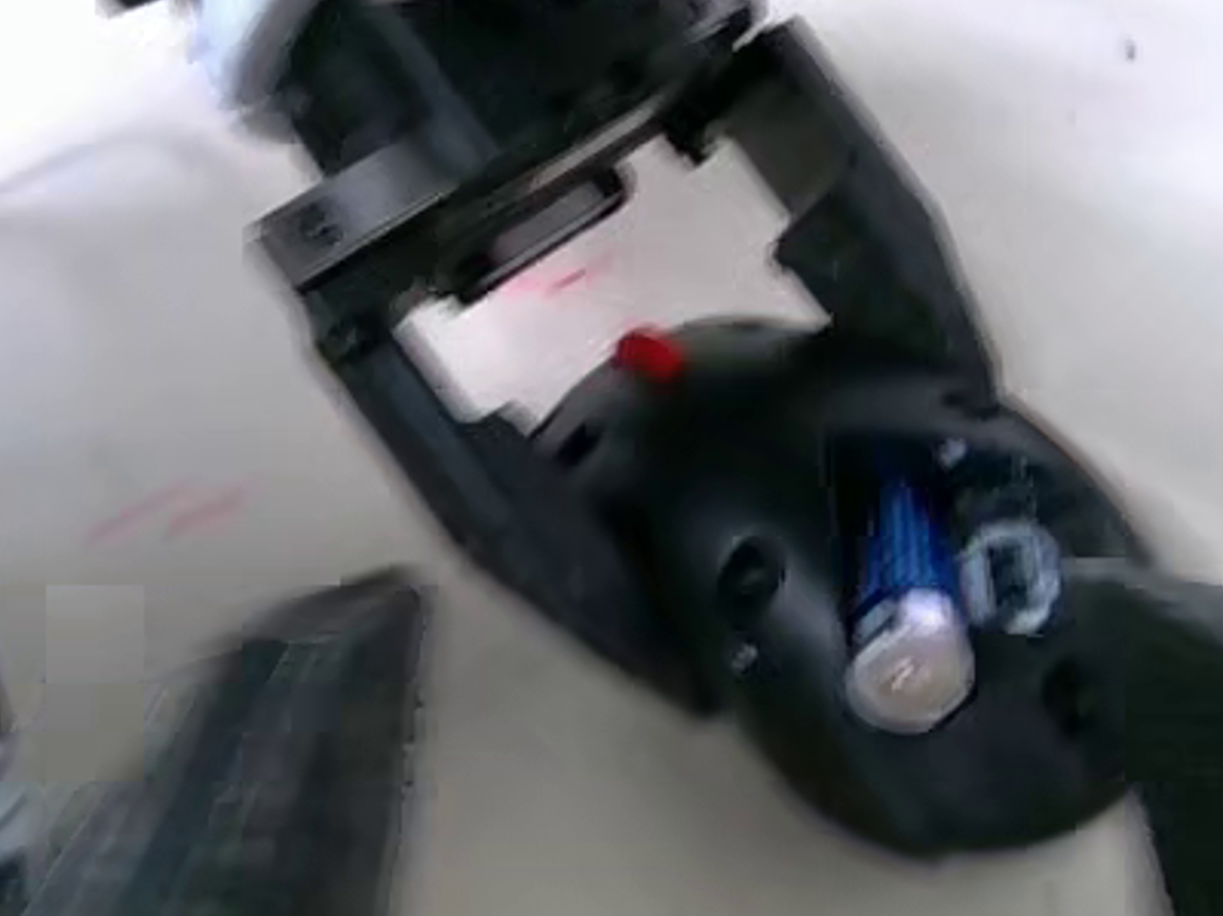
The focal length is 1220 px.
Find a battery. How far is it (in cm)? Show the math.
Position in the image: (911, 675)
Opposite edges: (853, 605), (960, 605)
Size in the image = 960 - 853 = 107 px
Actual size: about 1.3 cm
Distance from the camera = focal length * actual size / size in the image = 1220 * 1.3 / 107 = 14.8 cm
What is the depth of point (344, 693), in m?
0.077
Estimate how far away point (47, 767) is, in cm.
19.9
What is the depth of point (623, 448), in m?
0.180
